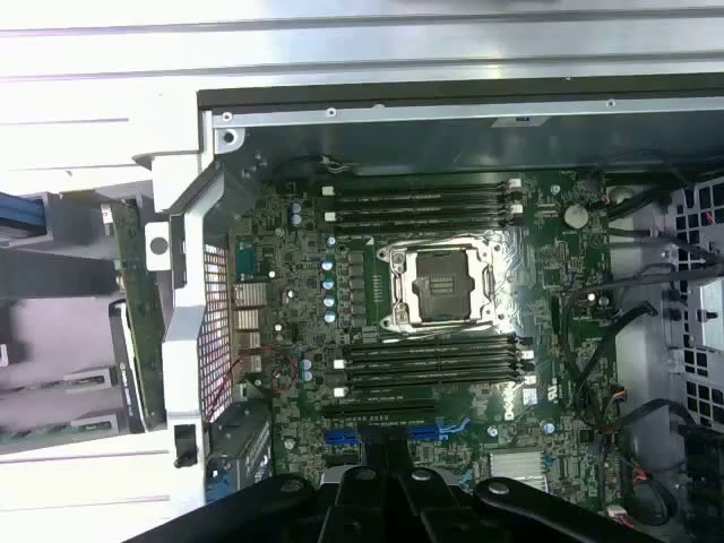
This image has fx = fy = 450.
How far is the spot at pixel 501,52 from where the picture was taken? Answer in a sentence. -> From the lens, the spot at pixel 501,52 is about 39.1 cm away.
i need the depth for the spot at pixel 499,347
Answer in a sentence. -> The photo places the spot at pixel 499,347 at a depth of 36.1 cm.
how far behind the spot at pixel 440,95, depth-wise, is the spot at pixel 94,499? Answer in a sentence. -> The additional distance from the camera to the spot at pixel 94,499, beyond the spot at pixel 440,95, is 15.5 cm.
